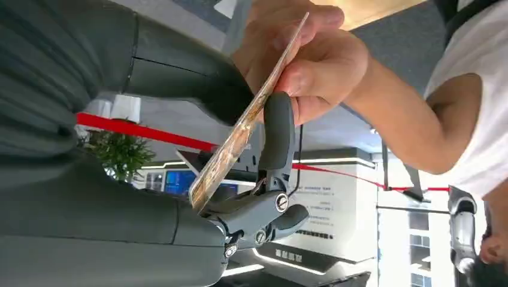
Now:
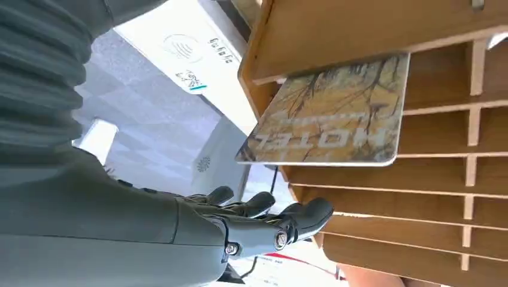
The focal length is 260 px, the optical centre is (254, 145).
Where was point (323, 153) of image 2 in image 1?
moved
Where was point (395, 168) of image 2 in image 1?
out of view
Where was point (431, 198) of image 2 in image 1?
out of view
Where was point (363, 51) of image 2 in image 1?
out of view
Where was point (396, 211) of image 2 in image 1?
out of view
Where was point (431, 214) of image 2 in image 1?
out of view
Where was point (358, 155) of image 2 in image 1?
moved
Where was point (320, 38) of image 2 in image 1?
out of view
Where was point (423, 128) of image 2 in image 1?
out of view
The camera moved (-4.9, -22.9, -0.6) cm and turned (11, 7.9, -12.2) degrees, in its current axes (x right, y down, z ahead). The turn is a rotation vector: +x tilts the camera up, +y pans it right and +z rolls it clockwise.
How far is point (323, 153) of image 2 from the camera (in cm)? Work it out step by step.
Same point in image 1: it moved, so can't triangulate
Estimated depth ≈ 7.7 cm
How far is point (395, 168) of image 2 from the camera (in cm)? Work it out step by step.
Same point in image 1: out of view, so can't triangulate
Estimated depth ≈ 14.8 cm
